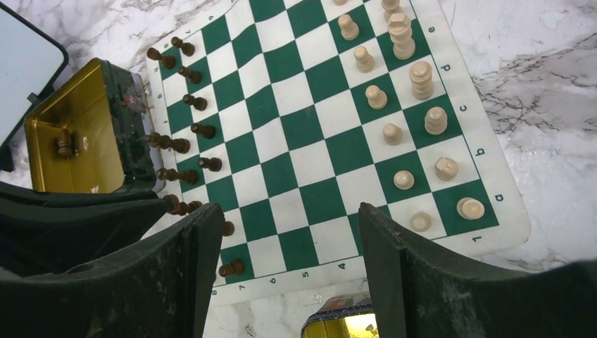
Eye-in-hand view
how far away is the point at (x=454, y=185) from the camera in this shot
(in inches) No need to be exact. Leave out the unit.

10

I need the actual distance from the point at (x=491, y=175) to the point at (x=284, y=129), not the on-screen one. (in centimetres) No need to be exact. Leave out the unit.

19

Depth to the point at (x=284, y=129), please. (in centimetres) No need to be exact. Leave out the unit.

31

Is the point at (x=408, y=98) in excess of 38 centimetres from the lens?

no

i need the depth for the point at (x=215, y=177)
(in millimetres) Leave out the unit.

340

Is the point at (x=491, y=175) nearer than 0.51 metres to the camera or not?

yes

